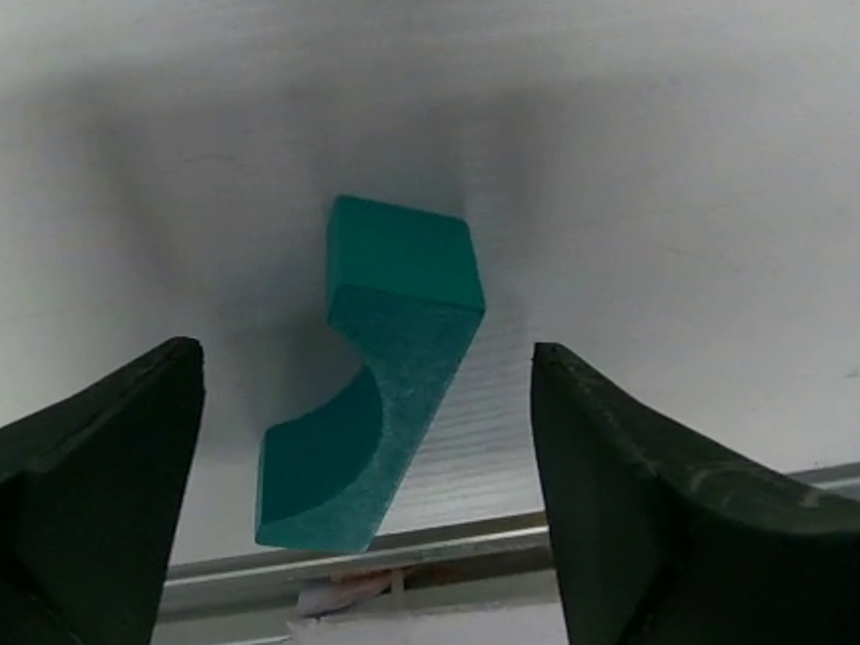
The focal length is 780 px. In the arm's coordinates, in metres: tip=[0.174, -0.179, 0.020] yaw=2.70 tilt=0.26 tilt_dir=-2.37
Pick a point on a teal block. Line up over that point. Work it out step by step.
Teal block: pixel (403, 283)
Spot straight below the gripper: (363, 358)
Error right in the image ≈ 0.006 m
Error up in the image ≈ 0.027 m
Image right, in the arm's axes = (cos(yaw), sin(yaw)) = (cos(2.70), sin(2.70)) = (-0.904, 0.427)
Image up, in the arm's axes = (-sin(yaw), cos(yaw)) = (-0.427, -0.904)
Move = error right * image right + error up * image up = 0.006 * (-0.904, 0.427) + 0.027 * (-0.427, -0.904) = (-0.017, -0.022) m
Target = tip + move = (0.174, -0.179) + (-0.017, -0.022) = (0.157, -0.201) m
Length of the move = sqrt((-0.017)^2 + (-0.022)^2) = 0.028 m
Lined up already (within 0.02 m)? 0.028 >= 0.02, so no
